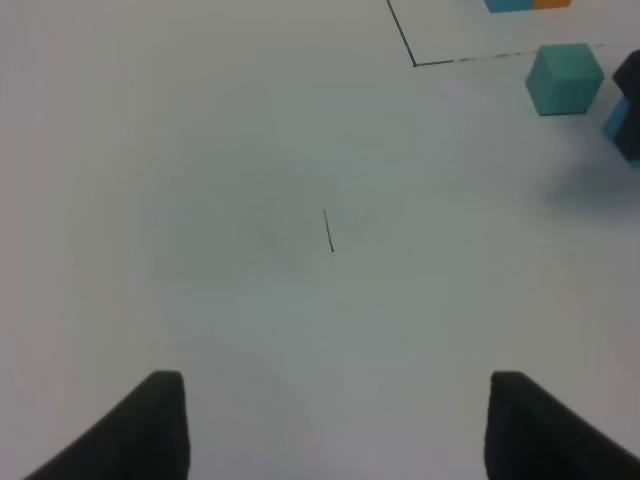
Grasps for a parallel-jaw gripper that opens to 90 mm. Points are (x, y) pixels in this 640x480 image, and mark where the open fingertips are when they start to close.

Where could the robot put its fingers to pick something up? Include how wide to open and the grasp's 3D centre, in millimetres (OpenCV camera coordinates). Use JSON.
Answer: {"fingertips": [[527, 61], [604, 108]], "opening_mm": 69, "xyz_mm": [189, -117, 471]}

